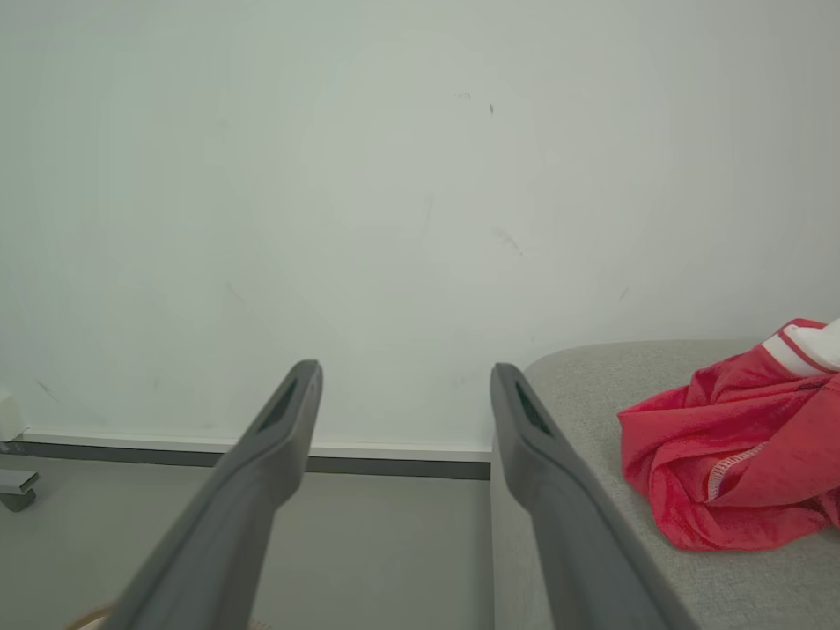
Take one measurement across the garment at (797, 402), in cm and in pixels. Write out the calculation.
Real span: about 12.2 cm
Opposite edges: (793, 321), (804, 534)
Apparent span = sqrt((804 - 793)^2 + (534 - 321)^2) = 213 px
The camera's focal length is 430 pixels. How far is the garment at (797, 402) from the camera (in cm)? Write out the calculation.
Depth = focal length * real span / apparent span = 430 * 12.2 / 213 = 24.6 cm
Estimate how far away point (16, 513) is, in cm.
79.0
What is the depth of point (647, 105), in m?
0.492
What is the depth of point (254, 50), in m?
0.529
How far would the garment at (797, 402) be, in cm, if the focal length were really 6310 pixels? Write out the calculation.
Depth = focal length * real span / apparent span = 6310 * 12.2 / 213 = 361.4 cm
